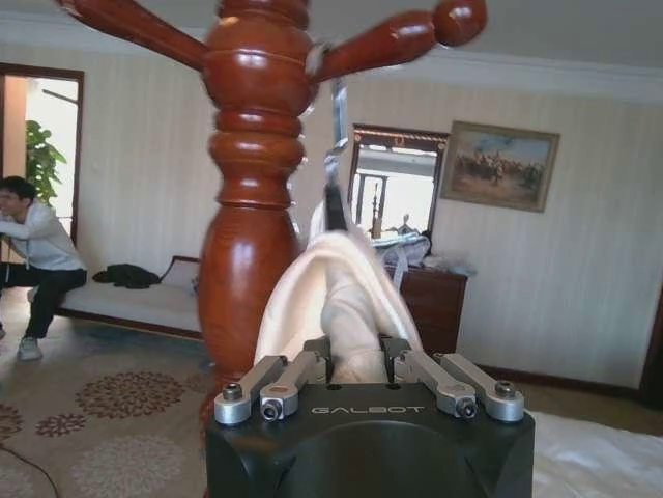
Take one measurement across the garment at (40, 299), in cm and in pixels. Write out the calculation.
Actual size ≈ 50.3 cm
Endpoints: (37, 338), (43, 269)
Size in pixels = √((43 − 37)² + (338 − 269)²) = 69 px
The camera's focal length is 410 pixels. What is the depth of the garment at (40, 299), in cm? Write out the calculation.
Distance = focal length × actual size ÷ size in pixels = 410 × 50.3 ÷ 69 = 298.9 cm
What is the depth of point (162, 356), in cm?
299.6
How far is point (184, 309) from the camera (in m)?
2.936
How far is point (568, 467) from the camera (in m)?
1.146
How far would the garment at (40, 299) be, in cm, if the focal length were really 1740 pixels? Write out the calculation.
Distance = focal length × actual size ÷ size in pixels = 1740 × 50.3 ÷ 69 = 1268.4 cm
